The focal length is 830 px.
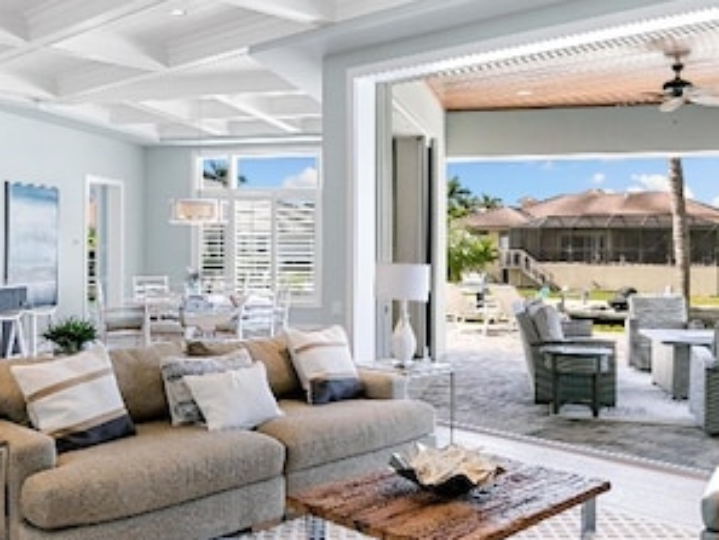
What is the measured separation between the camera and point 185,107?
1037 cm

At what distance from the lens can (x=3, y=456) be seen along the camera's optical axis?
3.43m

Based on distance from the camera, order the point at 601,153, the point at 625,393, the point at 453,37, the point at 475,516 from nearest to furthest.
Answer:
the point at 475,516
the point at 453,37
the point at 625,393
the point at 601,153

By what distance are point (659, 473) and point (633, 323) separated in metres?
4.13

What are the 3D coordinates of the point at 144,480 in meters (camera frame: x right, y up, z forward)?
(-0.91, -0.89, 3.51)

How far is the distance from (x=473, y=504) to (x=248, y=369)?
170cm

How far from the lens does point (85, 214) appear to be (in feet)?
36.2

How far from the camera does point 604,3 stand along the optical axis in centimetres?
512

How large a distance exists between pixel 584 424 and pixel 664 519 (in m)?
2.22

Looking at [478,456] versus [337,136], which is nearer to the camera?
[478,456]

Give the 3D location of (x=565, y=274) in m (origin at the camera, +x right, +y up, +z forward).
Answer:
(3.24, -0.07, 13.41)

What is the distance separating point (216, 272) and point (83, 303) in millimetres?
1967

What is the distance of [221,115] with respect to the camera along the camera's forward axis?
10.6m

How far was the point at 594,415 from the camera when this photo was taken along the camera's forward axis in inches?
270

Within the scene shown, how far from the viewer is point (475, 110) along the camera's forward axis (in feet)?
37.3

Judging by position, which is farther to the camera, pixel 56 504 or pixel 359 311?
pixel 359 311

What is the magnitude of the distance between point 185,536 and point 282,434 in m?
0.75

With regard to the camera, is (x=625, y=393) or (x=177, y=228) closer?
(x=625, y=393)

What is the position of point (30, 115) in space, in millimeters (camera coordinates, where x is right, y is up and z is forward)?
(-3949, 1856, 9712)

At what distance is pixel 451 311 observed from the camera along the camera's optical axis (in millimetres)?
13619

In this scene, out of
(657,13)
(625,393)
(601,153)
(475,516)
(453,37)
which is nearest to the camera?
(475,516)

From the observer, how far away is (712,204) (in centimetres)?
1214

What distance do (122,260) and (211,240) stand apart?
4.34 ft
